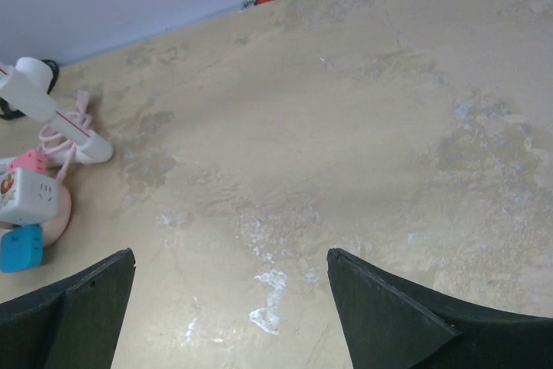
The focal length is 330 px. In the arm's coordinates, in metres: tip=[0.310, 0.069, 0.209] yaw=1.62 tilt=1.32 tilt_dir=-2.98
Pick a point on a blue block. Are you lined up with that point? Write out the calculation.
Blue block: pixel (21, 241)
Spot straight below the gripper: (315, 307)
Offset right in the image ~ -0.358 m
Offset up in the image ~ 0.094 m
Image right, in the arm's axes = (cos(yaw), sin(yaw)) = (cos(1.62), sin(1.62)) = (-0.049, 0.999)
Image up, in the arm's axes = (-sin(yaw), cos(yaw)) = (-0.999, -0.049)
Move = offset right * image right + offset up * image up = -0.358 * (-0.049, 0.999) + 0.094 * (-0.999, -0.049) = (-0.076, -0.362) m
Goal = tip + move = (0.310, 0.069) + (-0.076, -0.362) = (0.234, -0.293) m
Length of the move = sqrt((-0.076)**2 + (-0.362)**2) = 0.370 m
Lined up (within 0.02 m)? 0.370 >= 0.02, so no
